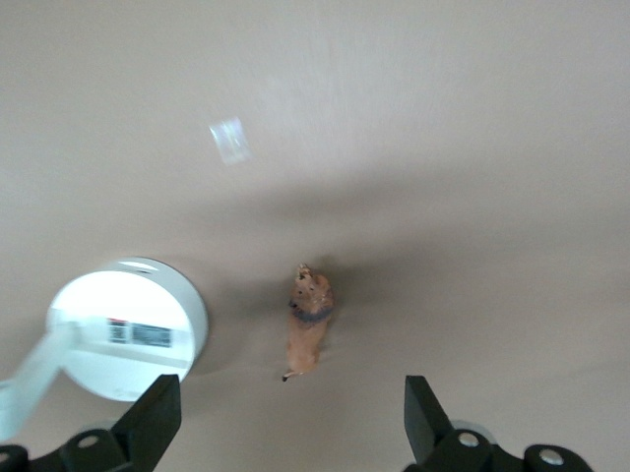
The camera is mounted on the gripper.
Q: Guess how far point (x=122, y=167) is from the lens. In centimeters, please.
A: 30.7
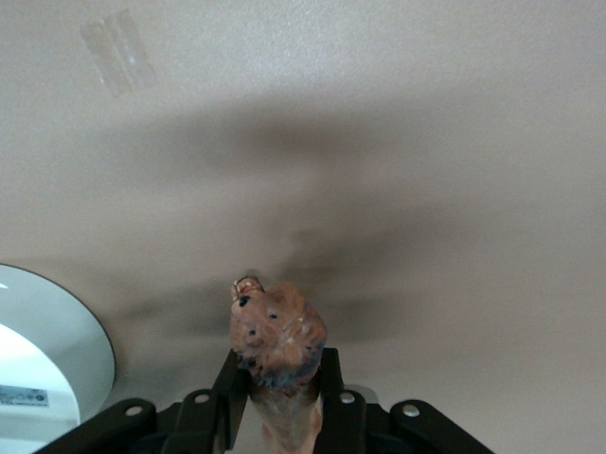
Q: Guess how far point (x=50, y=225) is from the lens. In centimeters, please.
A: 18.3
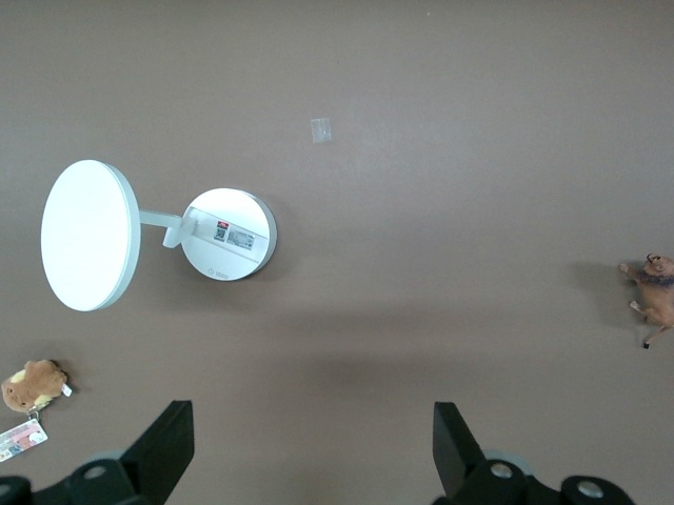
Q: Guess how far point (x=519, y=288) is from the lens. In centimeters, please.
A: 52.2
